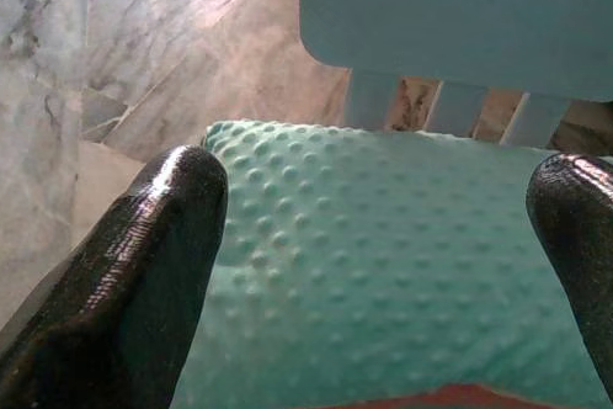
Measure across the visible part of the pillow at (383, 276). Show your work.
True span ≈ 20.3 cm
Edge pixels: (378, 134), (388, 397)
Apparent span = √((388 − 378)² + (397 − 134)²) = 263 px
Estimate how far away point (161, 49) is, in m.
1.043
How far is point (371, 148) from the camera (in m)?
0.421
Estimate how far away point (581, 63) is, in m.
0.472
